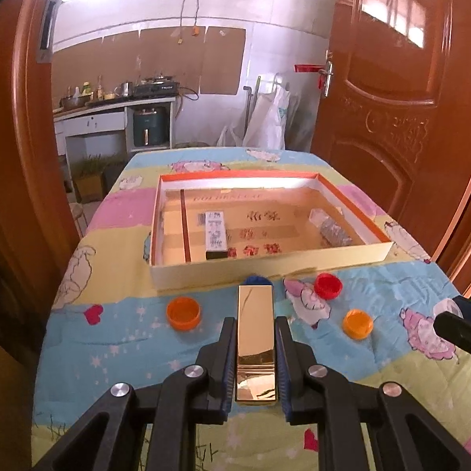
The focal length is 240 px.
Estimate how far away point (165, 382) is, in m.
0.071
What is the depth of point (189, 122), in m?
1.772
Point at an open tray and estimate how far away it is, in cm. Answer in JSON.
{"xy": [271, 268], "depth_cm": 25.4}
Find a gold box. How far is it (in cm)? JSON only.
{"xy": [255, 333], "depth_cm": 11.1}
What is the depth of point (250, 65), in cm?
161.5
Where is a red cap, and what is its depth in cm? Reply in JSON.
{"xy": [329, 285], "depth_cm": 25.8}
